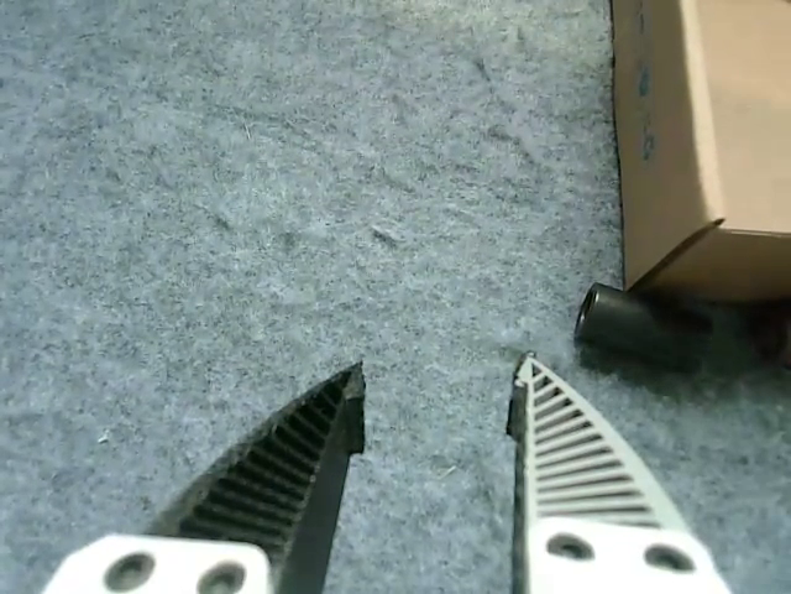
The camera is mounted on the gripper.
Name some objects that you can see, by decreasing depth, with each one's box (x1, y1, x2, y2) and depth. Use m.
black cylinder: [575, 283, 711, 369], 0.161 m
cardboard box: [612, 0, 791, 302], 0.142 m

